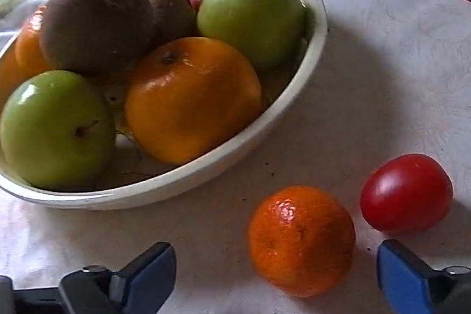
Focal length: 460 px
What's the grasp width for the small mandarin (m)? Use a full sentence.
Measured across, the small mandarin comes to 0.039 metres.
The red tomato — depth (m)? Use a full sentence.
The z-distance from the camera to the red tomato is 0.160 metres.
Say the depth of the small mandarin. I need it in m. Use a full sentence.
The scene depth at the small mandarin is 0.146 metres.
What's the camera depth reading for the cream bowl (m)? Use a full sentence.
The cream bowl has a depth from the camera of 0.169 metres.
